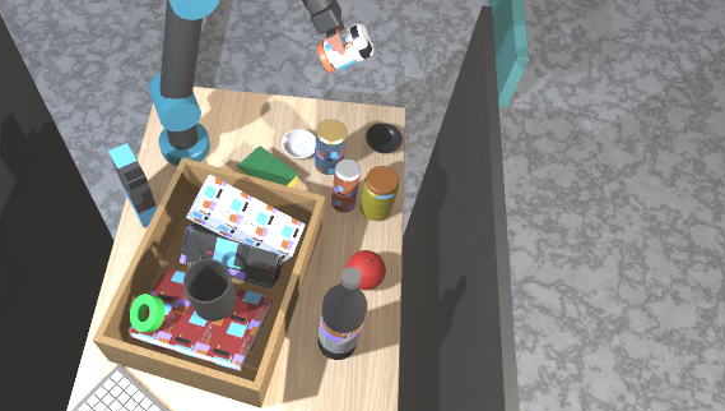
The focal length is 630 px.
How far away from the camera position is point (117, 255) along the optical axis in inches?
49.62

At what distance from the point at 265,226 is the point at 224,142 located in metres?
0.348

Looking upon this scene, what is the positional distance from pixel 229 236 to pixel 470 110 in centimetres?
53.9

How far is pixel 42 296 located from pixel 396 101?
65.54 inches

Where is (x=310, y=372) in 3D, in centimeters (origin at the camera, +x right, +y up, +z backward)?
(-9.9, -31.4, -118.2)

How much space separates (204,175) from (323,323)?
0.406m

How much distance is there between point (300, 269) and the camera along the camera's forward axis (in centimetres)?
115.7

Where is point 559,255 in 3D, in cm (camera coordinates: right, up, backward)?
(75.6, -19.4, -247.3)

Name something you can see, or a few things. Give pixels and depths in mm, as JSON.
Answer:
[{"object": "can", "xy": [345, 185], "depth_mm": 1274}, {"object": "book", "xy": [201, 333], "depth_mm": 1116}]

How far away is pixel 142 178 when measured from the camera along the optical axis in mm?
1166

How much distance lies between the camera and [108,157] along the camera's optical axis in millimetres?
2486

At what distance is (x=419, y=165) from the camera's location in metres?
2.626

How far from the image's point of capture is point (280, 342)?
1.165 meters

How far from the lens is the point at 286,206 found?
1.289 m

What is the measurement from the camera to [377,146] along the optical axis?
1467 millimetres
